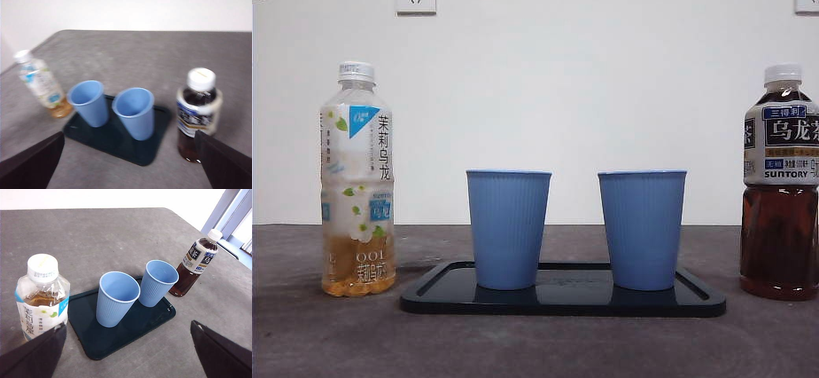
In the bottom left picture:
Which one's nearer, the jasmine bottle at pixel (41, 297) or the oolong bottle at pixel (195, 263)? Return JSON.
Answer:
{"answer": "jasmine bottle"}
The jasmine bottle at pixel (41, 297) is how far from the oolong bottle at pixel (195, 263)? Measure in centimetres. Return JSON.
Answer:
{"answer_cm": 38.5}
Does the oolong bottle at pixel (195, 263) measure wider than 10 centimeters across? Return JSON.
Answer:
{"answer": false}
